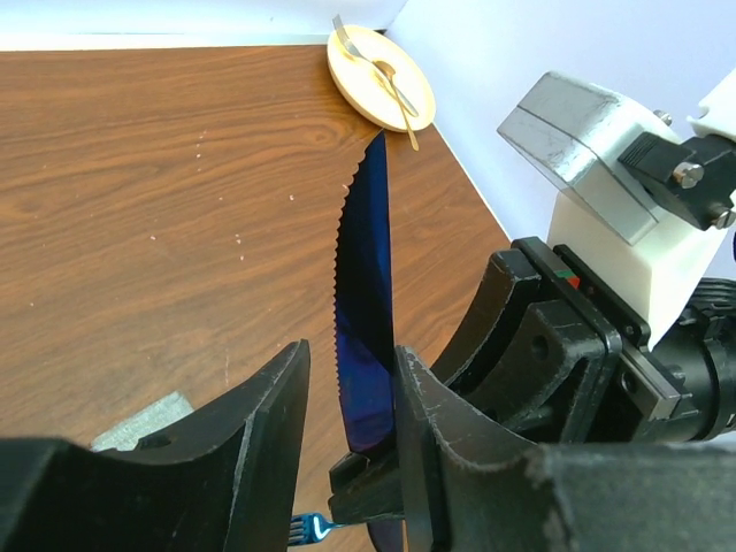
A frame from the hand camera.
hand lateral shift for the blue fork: 4.9 cm left
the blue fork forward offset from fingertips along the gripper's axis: 1.8 cm
